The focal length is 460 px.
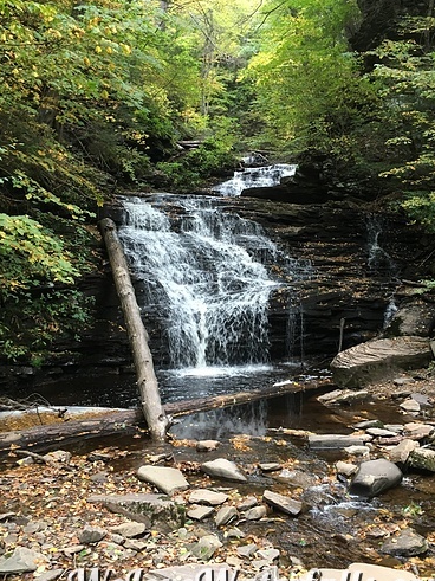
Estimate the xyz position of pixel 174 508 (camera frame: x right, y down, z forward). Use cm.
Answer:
(-34, 171, 366)

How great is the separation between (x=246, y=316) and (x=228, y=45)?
69.3 ft

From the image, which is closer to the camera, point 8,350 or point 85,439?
point 85,439

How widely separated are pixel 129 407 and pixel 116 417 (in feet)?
4.68

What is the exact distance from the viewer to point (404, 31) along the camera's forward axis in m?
12.8

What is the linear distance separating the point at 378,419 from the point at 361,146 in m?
9.87

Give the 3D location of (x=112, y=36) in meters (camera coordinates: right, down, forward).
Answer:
(-1.45, -3.54, 6.46)

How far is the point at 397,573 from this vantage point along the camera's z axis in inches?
117

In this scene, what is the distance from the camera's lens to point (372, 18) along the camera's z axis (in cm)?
1594

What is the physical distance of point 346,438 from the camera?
5504 mm

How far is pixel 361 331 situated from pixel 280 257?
3061 mm

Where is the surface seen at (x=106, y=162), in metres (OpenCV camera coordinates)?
(-3.48, -4.03, 14.65)

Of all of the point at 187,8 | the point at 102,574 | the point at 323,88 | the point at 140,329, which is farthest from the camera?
the point at 187,8

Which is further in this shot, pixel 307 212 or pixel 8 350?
pixel 307 212

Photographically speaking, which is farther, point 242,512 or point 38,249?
point 38,249

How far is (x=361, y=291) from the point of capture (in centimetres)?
1162

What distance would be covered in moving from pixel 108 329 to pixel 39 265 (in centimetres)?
361

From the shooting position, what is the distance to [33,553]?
9.88 ft

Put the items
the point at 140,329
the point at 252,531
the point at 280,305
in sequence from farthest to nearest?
the point at 280,305
the point at 140,329
the point at 252,531

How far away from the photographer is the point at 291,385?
8.60 metres

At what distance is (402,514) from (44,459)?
11.4ft

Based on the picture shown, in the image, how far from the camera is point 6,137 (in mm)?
7092

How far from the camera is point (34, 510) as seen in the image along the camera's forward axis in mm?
3686
